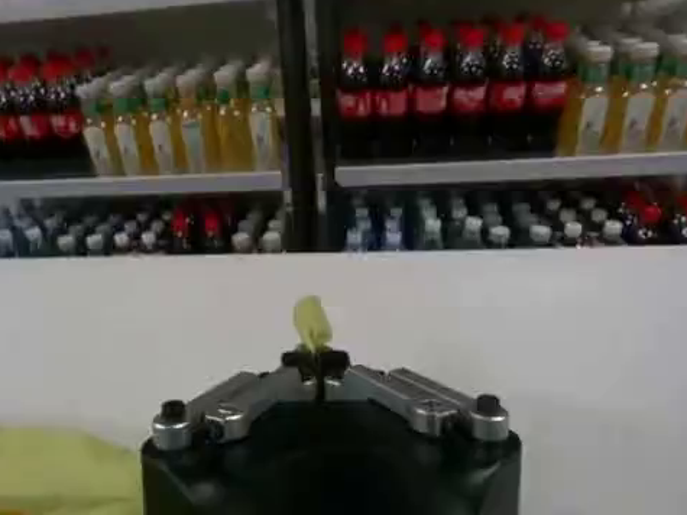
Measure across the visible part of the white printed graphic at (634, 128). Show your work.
Physical size ≈ 10.3 cm
Edge pixels: (630, 151), (642, 93)
Size in the image = √((642 − 630)² + (151 − 93)²) = 59 px
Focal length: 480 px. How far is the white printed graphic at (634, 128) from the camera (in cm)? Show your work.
Depth = focal length × physical size ÷ size in the image = 480 × 10.3 ÷ 59 = 83.8 cm
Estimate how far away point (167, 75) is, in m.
0.995
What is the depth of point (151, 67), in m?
1.105
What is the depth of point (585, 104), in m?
0.865
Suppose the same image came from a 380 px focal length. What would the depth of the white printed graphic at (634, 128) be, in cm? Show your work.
Depth = focal length × physical size ÷ size in the image = 380 × 10.3 ÷ 59 = 66.3 cm
